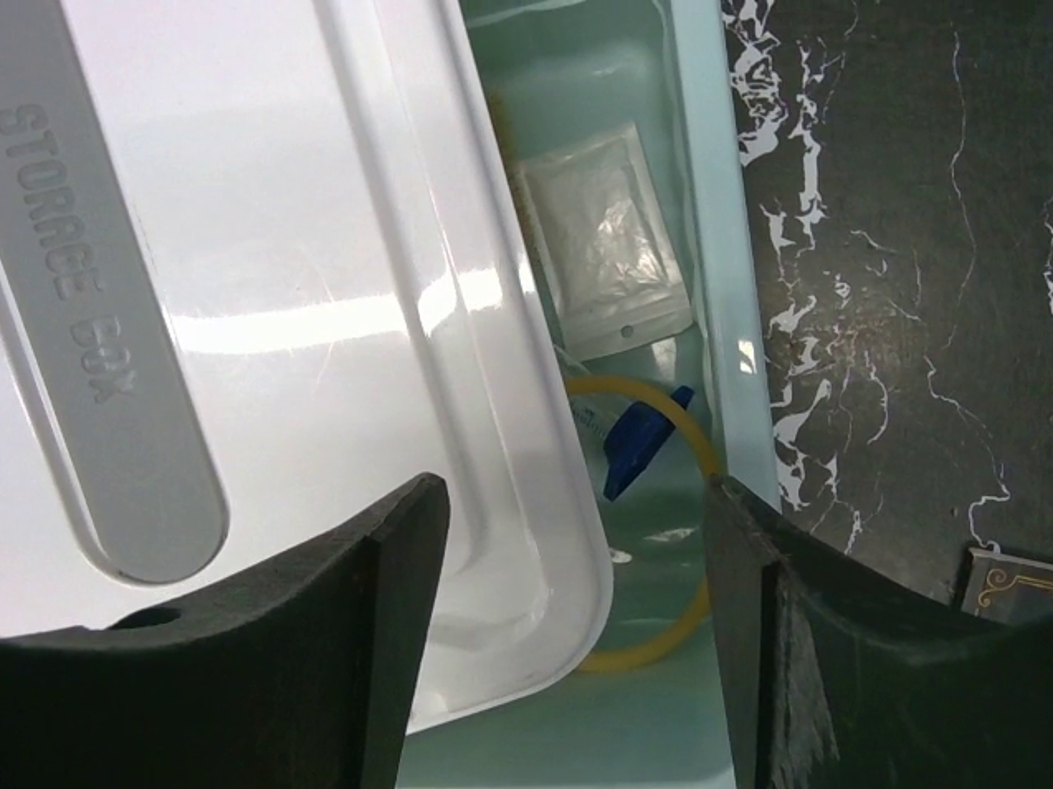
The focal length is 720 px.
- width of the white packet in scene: 5.7 centimetres.
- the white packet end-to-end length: 9.5 centimetres.
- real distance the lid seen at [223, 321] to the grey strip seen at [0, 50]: 8.9 centimetres.
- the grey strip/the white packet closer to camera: The grey strip.
